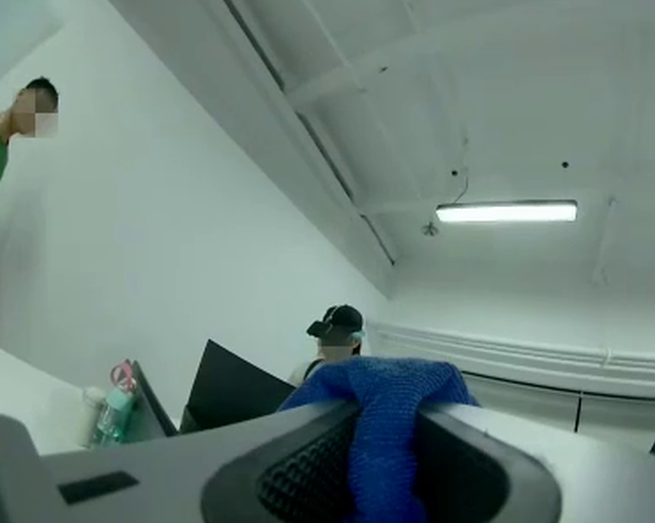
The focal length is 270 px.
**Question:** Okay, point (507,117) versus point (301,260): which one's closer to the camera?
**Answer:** Point (507,117)

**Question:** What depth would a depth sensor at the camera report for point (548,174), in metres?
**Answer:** Roughly 1.84 m

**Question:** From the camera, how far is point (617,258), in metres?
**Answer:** Roughly 1.83 m

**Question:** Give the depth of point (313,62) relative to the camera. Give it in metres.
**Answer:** Roughly 2.19 m

